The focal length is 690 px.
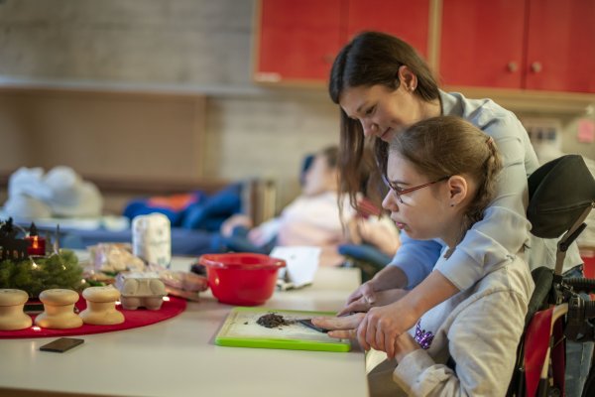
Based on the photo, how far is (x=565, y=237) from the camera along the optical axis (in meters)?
1.23

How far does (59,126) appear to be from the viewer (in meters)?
4.41

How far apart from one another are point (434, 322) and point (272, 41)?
2947 millimetres

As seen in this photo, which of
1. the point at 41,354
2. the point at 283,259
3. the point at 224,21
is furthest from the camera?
the point at 224,21

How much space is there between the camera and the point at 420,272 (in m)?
1.55

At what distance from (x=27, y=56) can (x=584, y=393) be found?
4144mm

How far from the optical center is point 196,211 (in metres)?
3.80

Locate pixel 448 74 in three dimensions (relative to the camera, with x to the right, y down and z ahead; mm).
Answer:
(851, -695, 3879)

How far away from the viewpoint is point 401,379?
1.09m

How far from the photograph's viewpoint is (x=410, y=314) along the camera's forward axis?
112 cm

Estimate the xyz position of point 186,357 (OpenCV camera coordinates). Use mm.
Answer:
(-171, 246, 1067)

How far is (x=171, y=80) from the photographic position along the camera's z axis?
443cm

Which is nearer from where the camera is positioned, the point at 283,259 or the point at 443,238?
the point at 443,238

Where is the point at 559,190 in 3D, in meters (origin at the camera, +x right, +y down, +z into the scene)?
(0.45, -0.01, 1.19)

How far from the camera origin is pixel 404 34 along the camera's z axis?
3.90 meters

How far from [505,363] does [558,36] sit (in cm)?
293

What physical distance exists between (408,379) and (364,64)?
0.74 m

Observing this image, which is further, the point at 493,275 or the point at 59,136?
the point at 59,136

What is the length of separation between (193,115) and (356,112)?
2931 mm

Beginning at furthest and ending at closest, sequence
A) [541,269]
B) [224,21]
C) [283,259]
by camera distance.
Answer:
[224,21]
[283,259]
[541,269]

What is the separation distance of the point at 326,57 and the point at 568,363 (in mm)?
2931

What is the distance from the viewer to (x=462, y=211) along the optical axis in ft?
4.06
